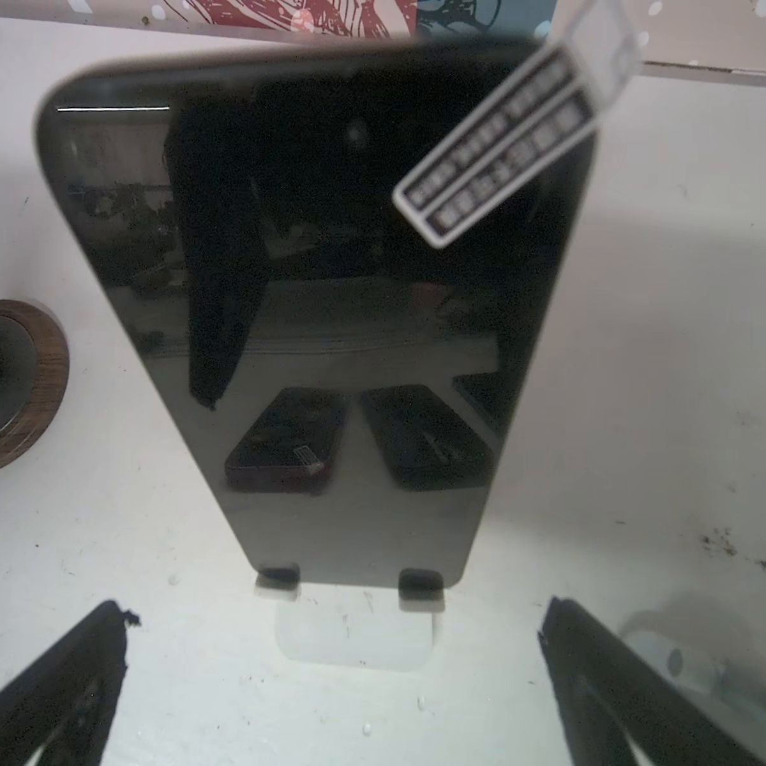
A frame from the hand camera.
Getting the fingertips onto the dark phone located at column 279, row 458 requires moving one inch left, one inch up and one inch forward.
